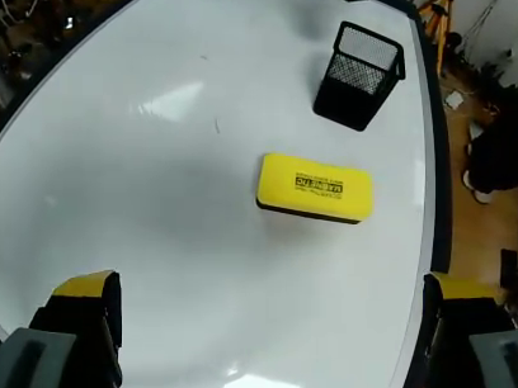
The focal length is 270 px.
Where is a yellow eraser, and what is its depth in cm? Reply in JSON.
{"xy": [297, 187], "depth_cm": 24.1}
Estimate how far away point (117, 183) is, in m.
0.24
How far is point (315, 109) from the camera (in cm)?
32.3
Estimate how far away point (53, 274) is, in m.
0.18
